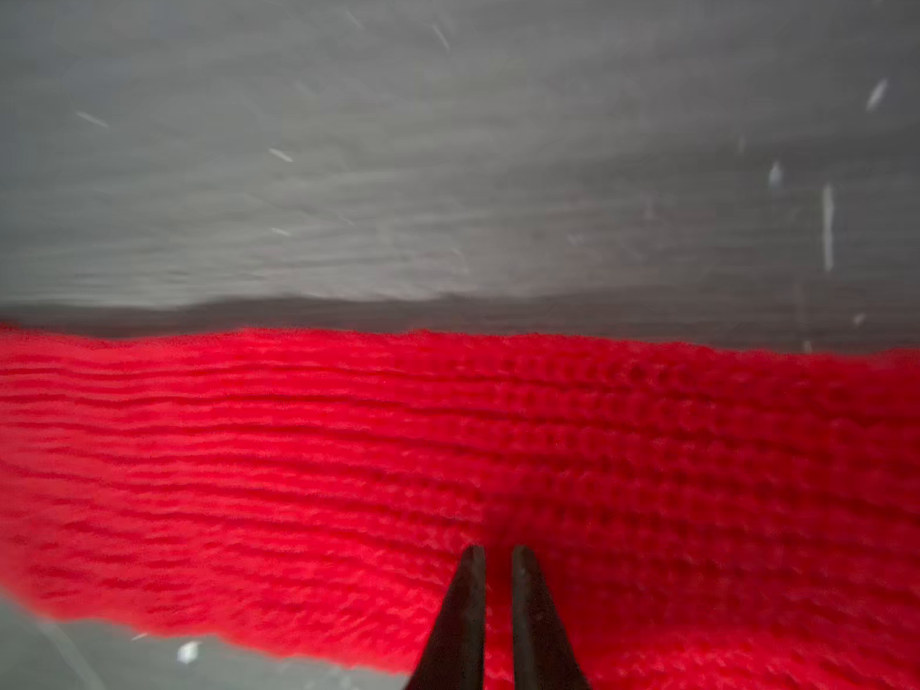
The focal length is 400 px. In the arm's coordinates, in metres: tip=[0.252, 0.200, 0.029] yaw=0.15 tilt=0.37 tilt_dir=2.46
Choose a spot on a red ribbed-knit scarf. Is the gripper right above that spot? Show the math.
Red ribbed-knit scarf: pixel (784, 521)
Where the gripper would land: (515, 563)
Offset right in the picture ≈ 0.056 m
Offset up in the picture ≈ 0.018 m
Picture right, in the arm's axes = (cos(yaw), sin(yaw)) = (cos(0.15), sin(0.15)) = (0.989, 0.149)
Picture up, in the arm's axes = (-sin(yaw), cos(yaw)) = (-0.149, 0.989)
Move = offset right × picture right + offset up × picture up = 0.056 × (0.989, 0.149) + 0.018 × (-0.149, 0.989) = (0.053, 0.026) m
Target = tip + move = (0.252, 0.200) + (0.053, 0.026) = (0.305, 0.226) m
Length of the move = √(0.053² + 0.026²) = 0.059 m
Lined up (within 0.02 m)? 0.059 ≥ 0.02, so no
